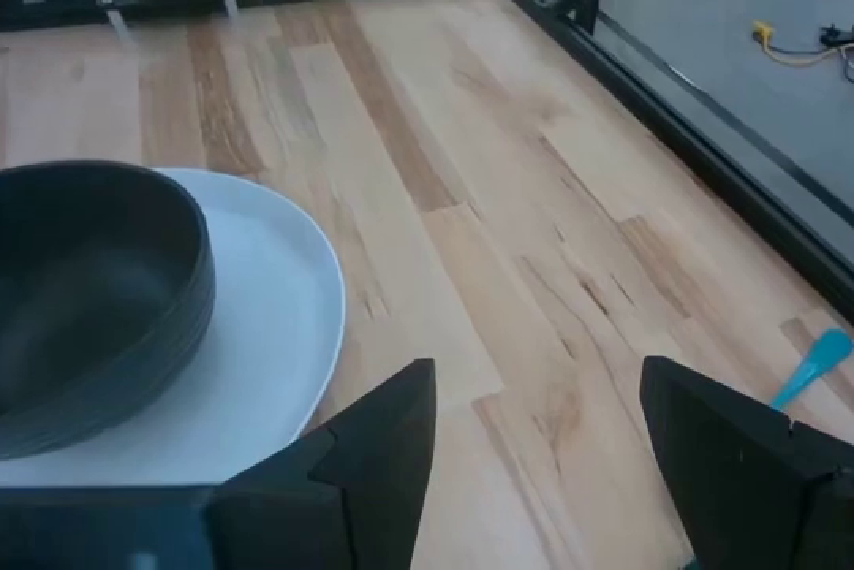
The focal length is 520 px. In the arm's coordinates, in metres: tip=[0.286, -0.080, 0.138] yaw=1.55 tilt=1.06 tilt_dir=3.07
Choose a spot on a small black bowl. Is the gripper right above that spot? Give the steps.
Small black bowl: at (98, 252)
Spot straight below the gripper: (482, 555)
Offset right in the picture ≈ -0.211 m
Offset up in the picture ≈ 0.135 m
Picture right, in the arm's axes = (cos(yaw), sin(yaw)) = (cos(1.55), sin(1.55)) = (0.021, 1.000)
Picture up, in the arm's axes = (-sin(yaw), cos(yaw)) = (-1.000, 0.021)
Move = offset right × picture right + offset up × picture up = -0.211 × (0.021, 1.000) + 0.135 × (-1.000, 0.021) = (-0.139, -0.208) m
Goal = tip + move = (0.286, -0.080) + (-0.139, -0.208) = (0.147, -0.288) m
Distance to move = √((-0.139)² + (-0.208)²) = 0.250 m
Lined up (within 0.02 m)? 0.250 ≥ 0.02, so no
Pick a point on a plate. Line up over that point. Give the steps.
Plate: at (234, 409)
Spot straight below the gripper: (482, 555)
Offset right in the picture ≈ -0.127 m
Offset up in the picture ≈ 0.065 m
Picture right, in the arm's axes = (cos(yaw), sin(yaw)) = (cos(1.55), sin(1.55)) = (0.021, 1.000)
Picture up, in the arm's axes = (-sin(yaw), cos(yaw)) = (-1.000, 0.021)
Move = offset right × picture right + offset up × picture up = -0.127 × (0.021, 1.000) + 0.065 × (-1.000, 0.021) = (-0.068, -0.126) m
Goal = tip + move = (0.286, -0.080) + (-0.068, -0.126) = (0.218, -0.206) m
Distance to move = √((-0.068)² + (-0.126)²) = 0.143 m
Lined up before the move (within 0.02 m)? 0.143 ≥ 0.02, so no
